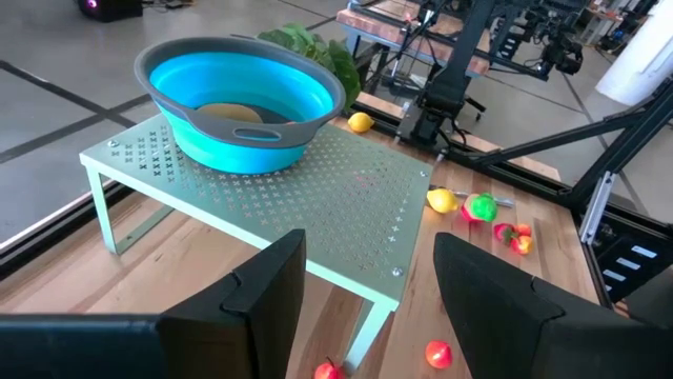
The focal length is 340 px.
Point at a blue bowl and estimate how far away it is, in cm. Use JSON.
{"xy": [200, 72], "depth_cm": 38.7}
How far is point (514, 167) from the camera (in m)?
0.80
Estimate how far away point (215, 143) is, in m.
0.30
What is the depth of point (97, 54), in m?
2.46
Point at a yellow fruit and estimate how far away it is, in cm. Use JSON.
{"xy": [361, 122], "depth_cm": 75.7}
